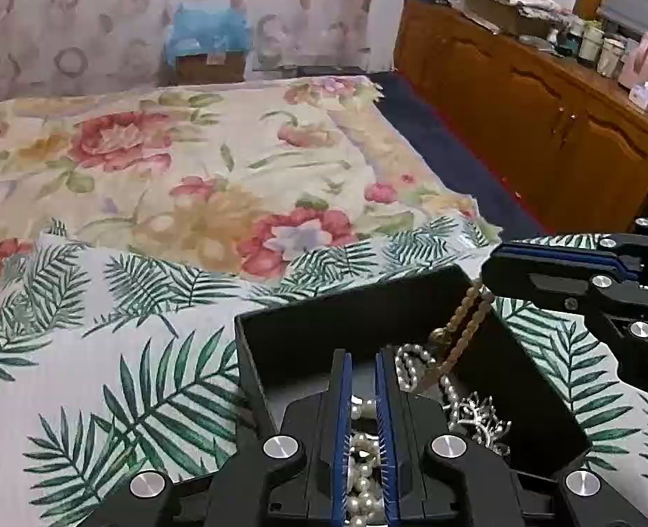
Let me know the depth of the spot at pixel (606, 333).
11.1 cm
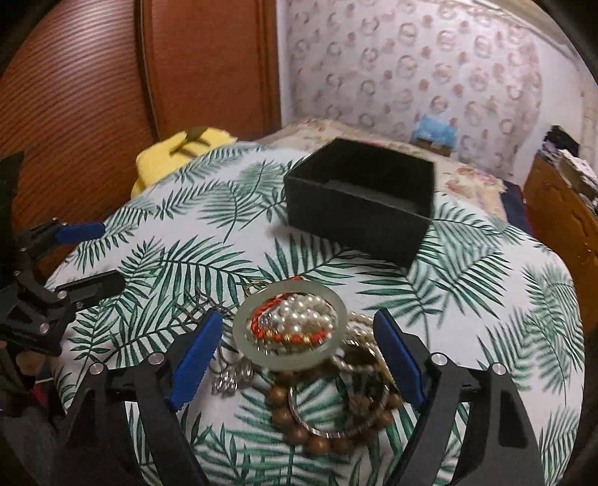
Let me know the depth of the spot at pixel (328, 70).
157.6 cm
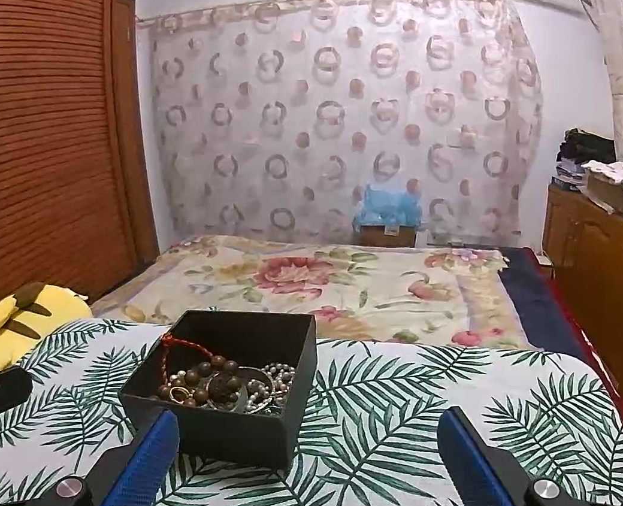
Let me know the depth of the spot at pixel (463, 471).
8.2 cm
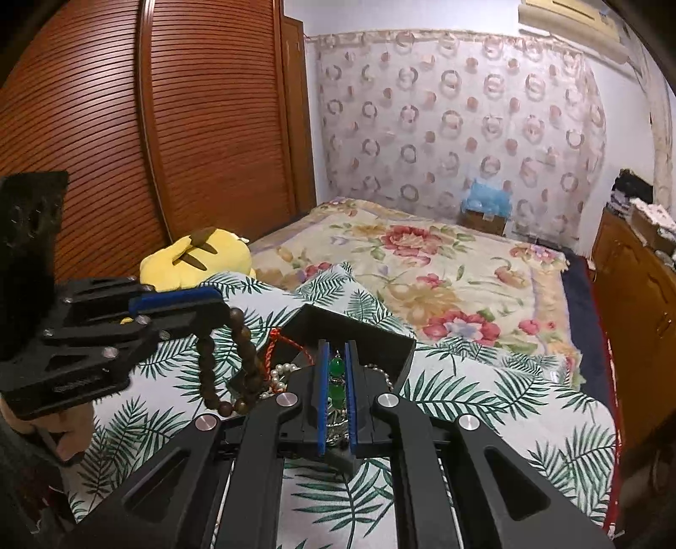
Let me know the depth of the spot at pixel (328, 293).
69.9 cm
